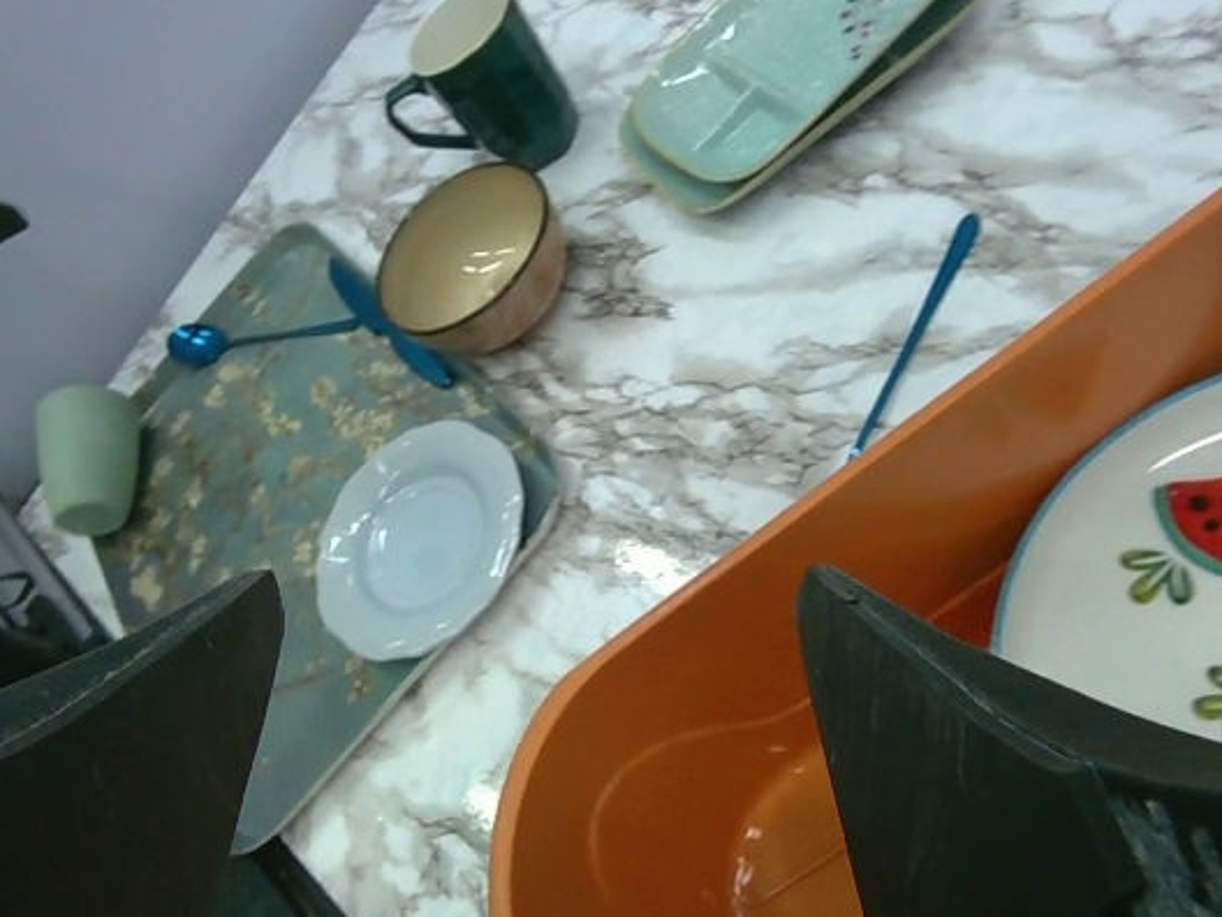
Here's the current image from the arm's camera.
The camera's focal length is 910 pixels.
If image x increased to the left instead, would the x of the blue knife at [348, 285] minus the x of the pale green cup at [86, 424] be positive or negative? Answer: negative
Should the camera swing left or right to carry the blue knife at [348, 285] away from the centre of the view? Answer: right
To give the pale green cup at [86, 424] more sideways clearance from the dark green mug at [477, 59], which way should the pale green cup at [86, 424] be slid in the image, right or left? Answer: left
